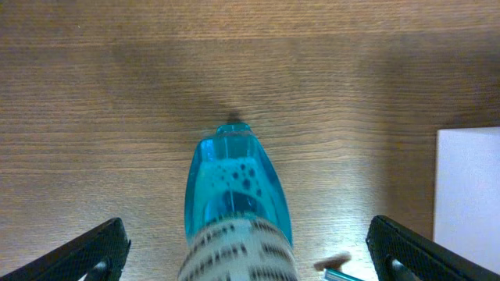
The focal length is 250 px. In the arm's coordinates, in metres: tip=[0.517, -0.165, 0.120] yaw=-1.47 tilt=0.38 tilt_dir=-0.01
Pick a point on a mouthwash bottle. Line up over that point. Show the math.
Mouthwash bottle: pixel (237, 217)
Going straight down, the gripper lands at: (242, 168)
Error right in the image ≈ -0.005 m
Error up in the image ≈ 0.014 m, ignoring height (the point only appears below the landing spot because of the viewpoint)
Image right, in the arm's axes = (cos(yaw), sin(yaw)) = (cos(-1.47), sin(-1.47)) = (0.101, -0.995)
Image up, in the arm's axes = (-sin(yaw), cos(yaw)) = (0.995, 0.101)
Move = error right × image right + error up × image up = -0.005 × (0.101, -0.995) + 0.014 × (0.995, 0.101) = (0.013, 0.006) m
Target = tip + move = (0.517, -0.165) + (0.013, 0.006) = (0.530, -0.159) m
Distance to move = √(0.013² + 0.006²) = 0.014 m
Lined up already (within 0.02 m)? 0.014 < 0.02, so yes
